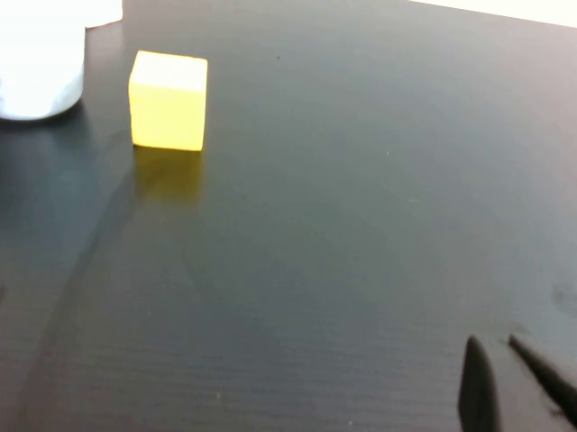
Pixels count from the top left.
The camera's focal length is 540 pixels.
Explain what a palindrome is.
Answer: A palindrome is a word or phrase that reads the same forwards and backwards.
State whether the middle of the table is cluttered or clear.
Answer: Clear
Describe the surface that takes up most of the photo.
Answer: It is a dark, slightly glossy tabletop with a faint wood-like grain.
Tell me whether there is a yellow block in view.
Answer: Yes, there is.
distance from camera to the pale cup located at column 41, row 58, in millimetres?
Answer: approx. 250 millimetres
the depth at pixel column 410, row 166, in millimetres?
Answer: approx. 273 millimetres
